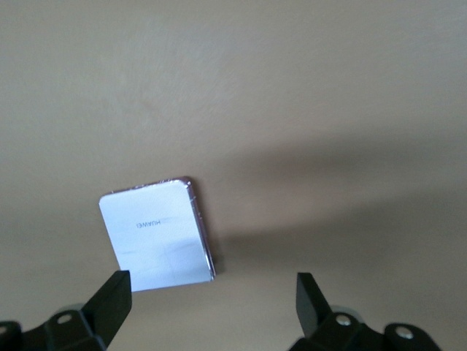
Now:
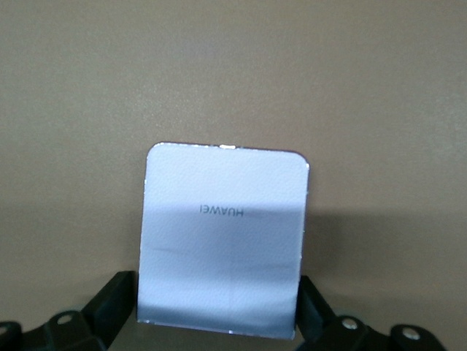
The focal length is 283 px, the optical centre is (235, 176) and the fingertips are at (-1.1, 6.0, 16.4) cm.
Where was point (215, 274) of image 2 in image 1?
[158, 258]
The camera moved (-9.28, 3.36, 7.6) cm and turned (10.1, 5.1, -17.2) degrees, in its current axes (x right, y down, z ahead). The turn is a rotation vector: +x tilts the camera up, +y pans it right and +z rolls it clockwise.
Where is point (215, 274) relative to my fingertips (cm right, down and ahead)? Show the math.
In image 1: (158, 258)
Lens distortion: small
Without the rotation = (158, 258) rotated by (-10.1, -5.1, 17.2) degrees = (94, 285)
Shift in x = 94 - 215 = -121 px
Pixels from centre = 94 - 235 = -141 px
Depth = (focal length · move right - pixels from centre · move ahead) / shift = (283 · (-9.28) - (-141) · 7.6) / (-121) = (-2626.24 - (-1071.6)) / (-121) = -1554.64 / (-121) = 12.8 cm
Right of the camera = (x - centre x) · depth / focal length = (215 - 235) · 12.8 / 283 = -0.9 cm
Down from the camera = (y - centre y) · depth / focal length = (274 - 176) · 12.8 / 283 = 4.4 cm
From the fingertips = (right, down, depth) - fingertips = (-0.9, 4.4, 12.8) - (-1.1, 6.0, 16.4) = (0.2, -1.6, -3.6) cm
Would the fingertips close on that exact spot? no
